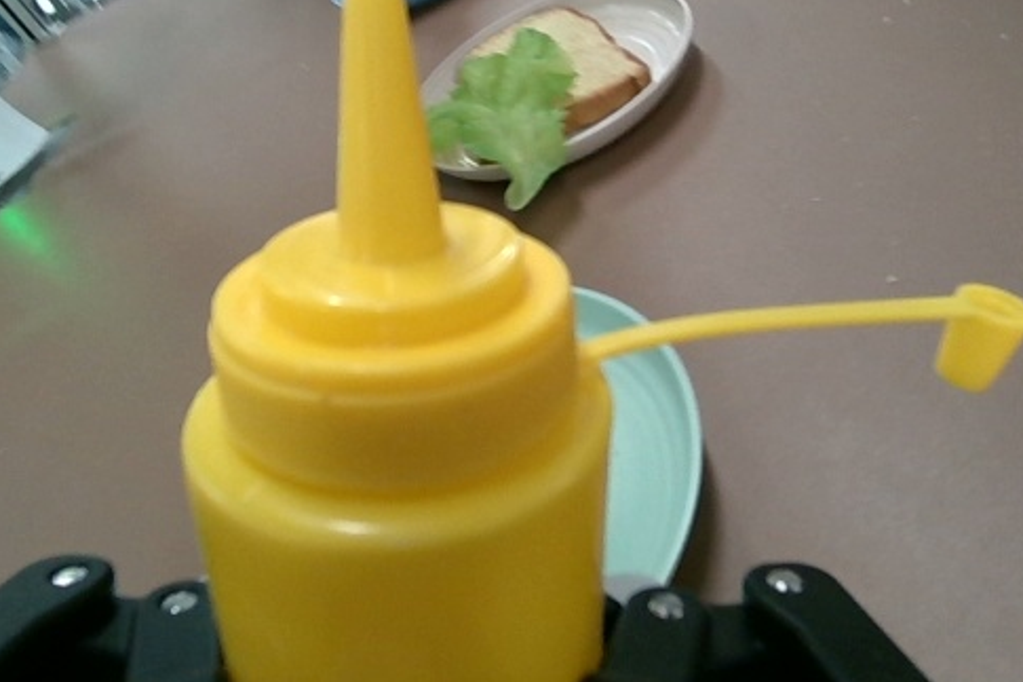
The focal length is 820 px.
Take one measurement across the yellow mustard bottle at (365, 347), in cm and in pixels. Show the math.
Actual span ≈ 3.5 cm
Opposite edges: (211, 347), (576, 347)
Span in the image = 576 − 211 = 365 px
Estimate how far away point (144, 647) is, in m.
0.100
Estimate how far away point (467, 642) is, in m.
0.078
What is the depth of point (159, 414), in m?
0.477
